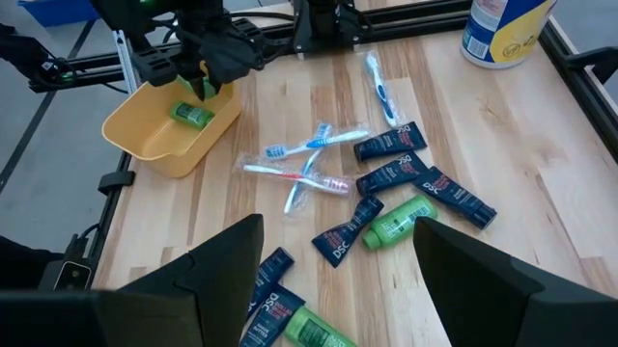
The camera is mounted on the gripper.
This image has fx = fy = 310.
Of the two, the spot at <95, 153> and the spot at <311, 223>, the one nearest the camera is the spot at <311, 223>.
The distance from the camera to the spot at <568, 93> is 47.3 centimetres.
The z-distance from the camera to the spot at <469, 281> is 7.4 centimetres.
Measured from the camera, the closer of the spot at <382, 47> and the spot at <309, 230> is the spot at <309, 230>.
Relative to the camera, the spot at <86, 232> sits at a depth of 45.3 centimetres.
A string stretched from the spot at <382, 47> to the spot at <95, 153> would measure 174.6 centimetres.
